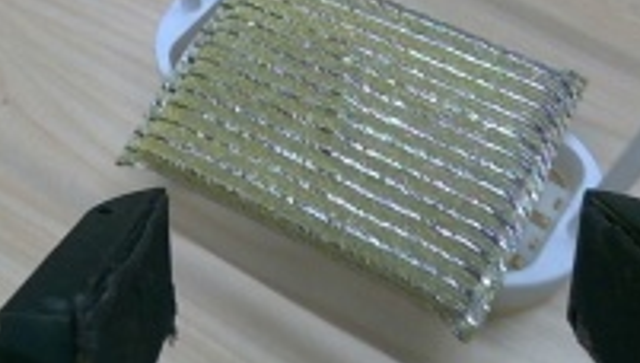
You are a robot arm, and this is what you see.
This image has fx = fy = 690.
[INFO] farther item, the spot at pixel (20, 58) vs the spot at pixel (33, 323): the spot at pixel (20, 58)
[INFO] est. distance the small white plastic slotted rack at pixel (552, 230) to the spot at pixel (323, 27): 9.9 cm
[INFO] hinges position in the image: hinges not visible
